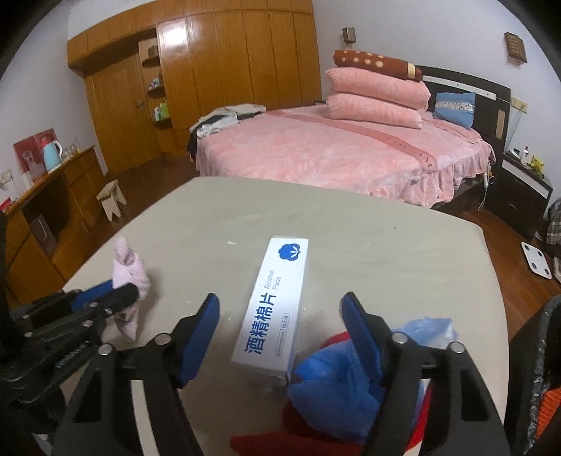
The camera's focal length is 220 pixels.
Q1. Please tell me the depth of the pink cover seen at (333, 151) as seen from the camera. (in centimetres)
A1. Somewhere near 65 centimetres.

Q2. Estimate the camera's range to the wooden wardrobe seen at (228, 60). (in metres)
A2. Close to 2.08 metres.

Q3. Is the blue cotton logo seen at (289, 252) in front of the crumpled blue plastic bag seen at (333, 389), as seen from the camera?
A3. nope

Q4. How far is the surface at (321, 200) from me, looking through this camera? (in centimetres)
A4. I'd estimate 32 centimetres.

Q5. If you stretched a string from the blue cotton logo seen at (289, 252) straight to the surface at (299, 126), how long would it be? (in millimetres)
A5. About 1022 millimetres.

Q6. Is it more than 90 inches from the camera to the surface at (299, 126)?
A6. nope

